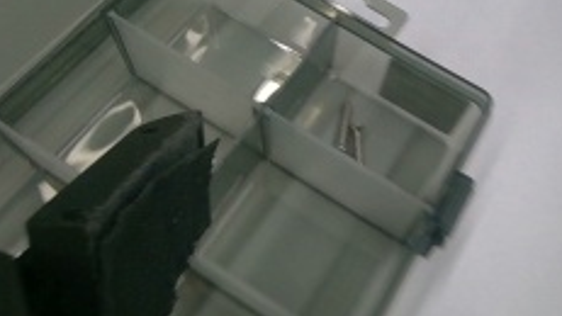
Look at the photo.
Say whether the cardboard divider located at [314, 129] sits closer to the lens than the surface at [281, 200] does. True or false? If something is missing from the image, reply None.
None

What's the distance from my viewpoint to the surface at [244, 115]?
0.188 m.

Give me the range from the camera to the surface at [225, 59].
0.226 m.

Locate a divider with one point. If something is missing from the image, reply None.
[344, 164]

